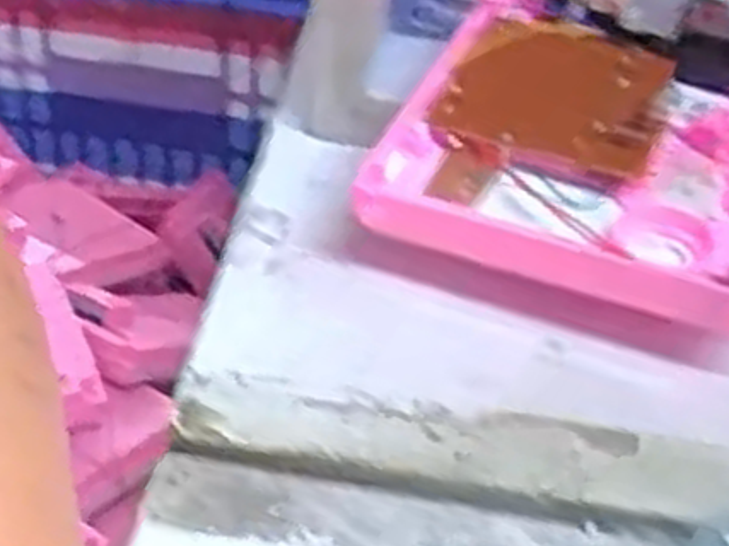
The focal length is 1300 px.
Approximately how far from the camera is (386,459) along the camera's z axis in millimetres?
371

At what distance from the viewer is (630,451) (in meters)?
0.376

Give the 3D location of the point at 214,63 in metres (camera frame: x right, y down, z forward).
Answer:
(-0.132, -0.183, 1.154)

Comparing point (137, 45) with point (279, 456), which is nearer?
point (279, 456)

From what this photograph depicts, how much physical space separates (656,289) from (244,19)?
30.92 inches

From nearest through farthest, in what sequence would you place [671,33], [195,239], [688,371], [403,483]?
[403,483]
[688,371]
[671,33]
[195,239]

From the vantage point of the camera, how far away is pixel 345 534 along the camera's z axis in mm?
355

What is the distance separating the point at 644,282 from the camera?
1.278 ft

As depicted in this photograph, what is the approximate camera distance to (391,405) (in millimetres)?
384

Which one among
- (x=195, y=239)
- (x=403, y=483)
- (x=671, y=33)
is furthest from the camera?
(x=195, y=239)

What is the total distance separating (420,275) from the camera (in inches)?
16.96

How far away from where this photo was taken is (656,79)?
1.547ft

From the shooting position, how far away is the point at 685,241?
422 millimetres

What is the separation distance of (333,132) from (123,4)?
0.712 meters

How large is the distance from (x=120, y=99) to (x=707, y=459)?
3.034ft

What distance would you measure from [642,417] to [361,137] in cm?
15.6

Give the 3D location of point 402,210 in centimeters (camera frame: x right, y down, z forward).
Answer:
(1.1, -1.9, 40.7)

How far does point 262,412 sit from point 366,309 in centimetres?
5.7

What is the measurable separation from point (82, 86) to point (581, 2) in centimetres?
80.3

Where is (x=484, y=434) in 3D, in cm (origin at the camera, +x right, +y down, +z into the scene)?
(3.4, 4.7, 37.8)

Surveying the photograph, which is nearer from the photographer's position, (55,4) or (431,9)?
(431,9)

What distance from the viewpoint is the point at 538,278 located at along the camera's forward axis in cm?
40.2

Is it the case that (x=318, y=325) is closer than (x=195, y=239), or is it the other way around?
(x=318, y=325)
